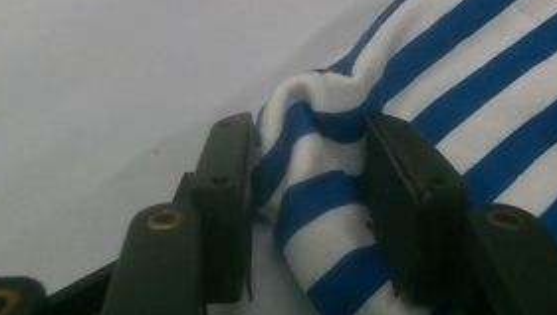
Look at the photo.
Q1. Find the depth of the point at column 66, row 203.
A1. 10.3 cm

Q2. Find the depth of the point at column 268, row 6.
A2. 13.6 cm

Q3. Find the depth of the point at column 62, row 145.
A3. 10.8 cm

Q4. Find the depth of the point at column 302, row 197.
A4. 8.7 cm

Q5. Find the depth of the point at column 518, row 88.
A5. 10.4 cm

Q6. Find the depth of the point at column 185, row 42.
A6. 12.7 cm

